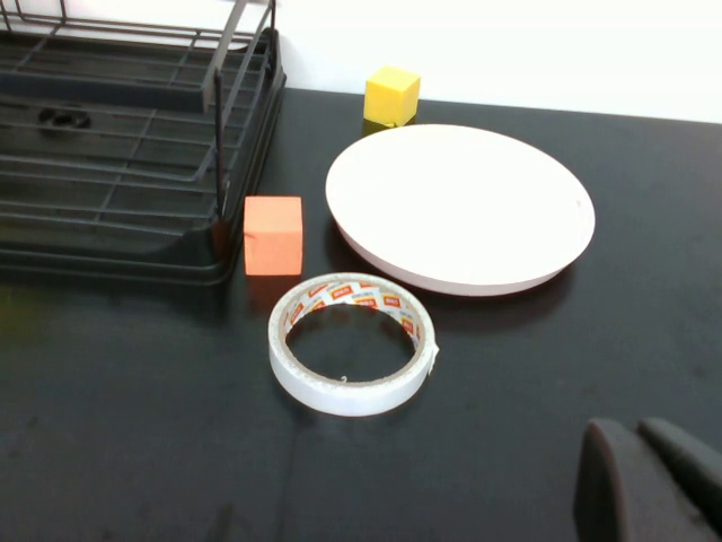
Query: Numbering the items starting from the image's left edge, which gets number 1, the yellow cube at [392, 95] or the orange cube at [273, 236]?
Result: the orange cube
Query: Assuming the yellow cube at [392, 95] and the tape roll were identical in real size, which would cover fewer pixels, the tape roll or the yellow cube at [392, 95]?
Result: the yellow cube
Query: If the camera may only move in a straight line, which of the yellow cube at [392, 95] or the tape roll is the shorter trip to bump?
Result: the tape roll
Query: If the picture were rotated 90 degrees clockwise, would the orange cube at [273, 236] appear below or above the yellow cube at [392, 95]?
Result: above
